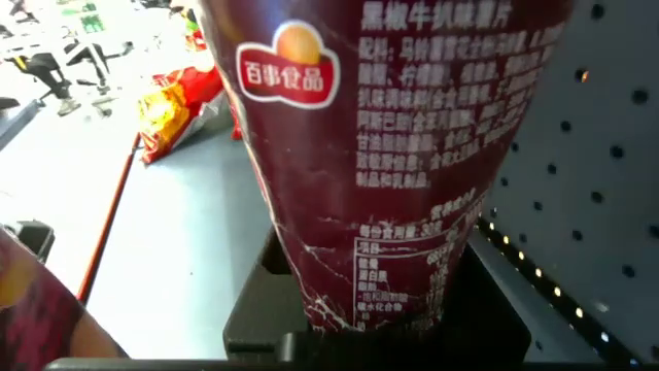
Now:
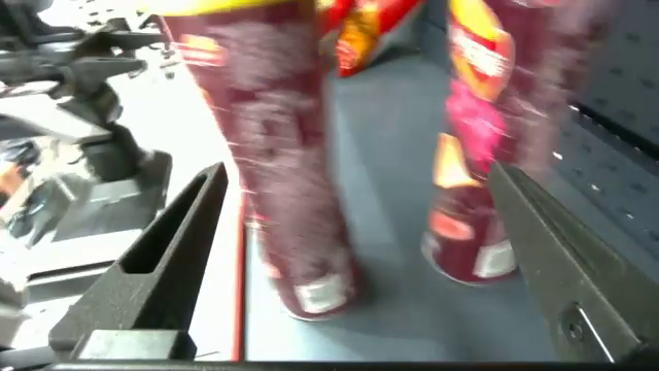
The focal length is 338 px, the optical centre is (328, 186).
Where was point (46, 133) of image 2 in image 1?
out of view
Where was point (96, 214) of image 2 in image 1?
out of view
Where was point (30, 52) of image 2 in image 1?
out of view
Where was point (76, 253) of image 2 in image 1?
out of view
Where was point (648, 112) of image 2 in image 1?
[507, 218]
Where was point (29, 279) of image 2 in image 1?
out of view
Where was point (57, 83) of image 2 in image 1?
out of view
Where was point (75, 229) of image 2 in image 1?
out of view
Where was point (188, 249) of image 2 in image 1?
on the gripper
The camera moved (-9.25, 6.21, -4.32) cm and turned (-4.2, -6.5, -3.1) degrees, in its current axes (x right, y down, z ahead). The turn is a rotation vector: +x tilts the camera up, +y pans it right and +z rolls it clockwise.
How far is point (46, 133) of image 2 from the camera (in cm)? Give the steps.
Same point in image 1: out of view, so can't triangulate
Depth ≈ 48.4 cm
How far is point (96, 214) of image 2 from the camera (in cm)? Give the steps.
Same point in image 1: out of view, so can't triangulate
Depth ≈ 51.7 cm
